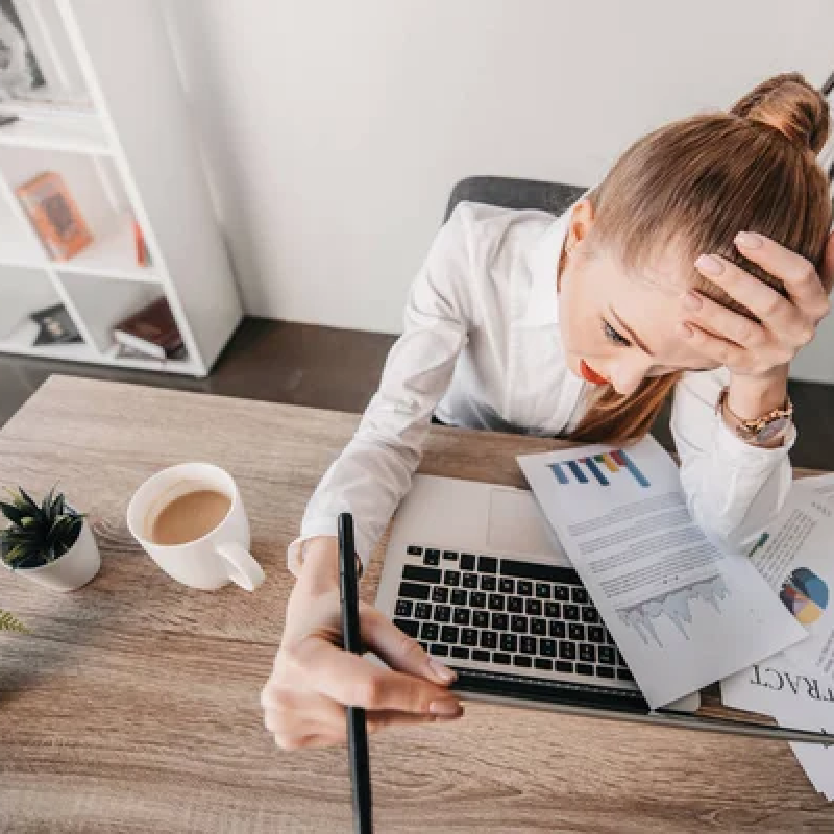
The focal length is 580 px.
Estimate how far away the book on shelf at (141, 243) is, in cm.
176.1
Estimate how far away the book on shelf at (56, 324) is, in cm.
201.0
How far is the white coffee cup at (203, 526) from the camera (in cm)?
61.9
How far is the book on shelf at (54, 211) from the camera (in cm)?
168.6
